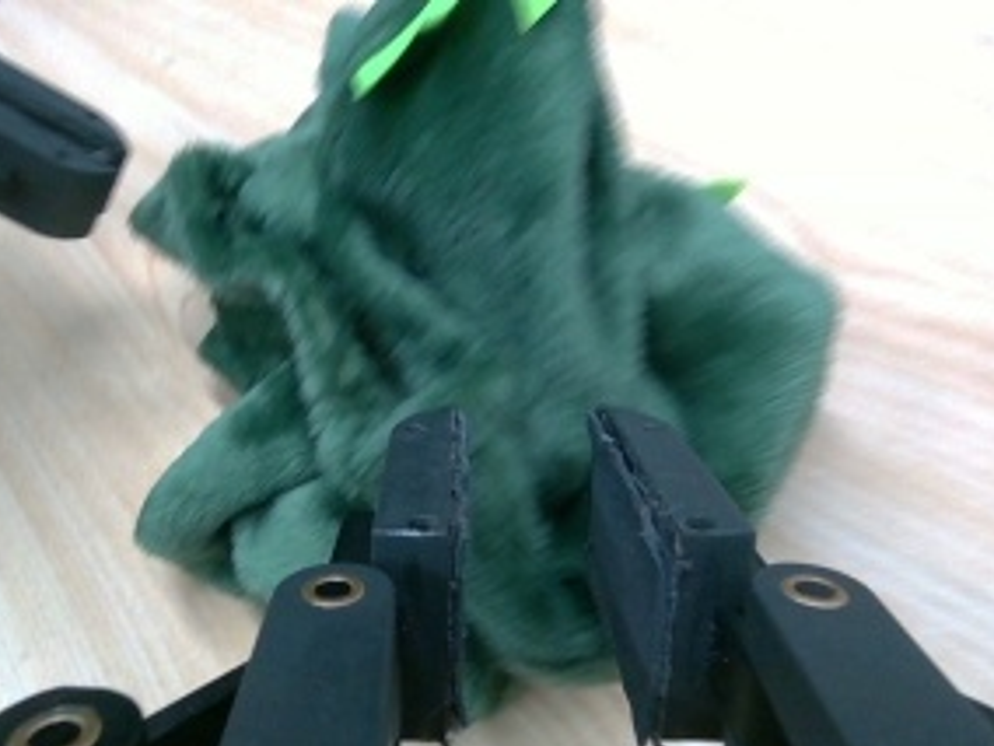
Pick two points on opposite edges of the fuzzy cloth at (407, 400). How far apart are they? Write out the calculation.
Actual size ≈ 12.5 cm
Edges: (209, 574), (662, 177)
Apparent size = √((662 - 209)² + (574 - 177)²) = 602 px
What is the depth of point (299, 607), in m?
0.066
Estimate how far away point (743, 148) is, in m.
0.232
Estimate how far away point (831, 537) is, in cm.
15.8
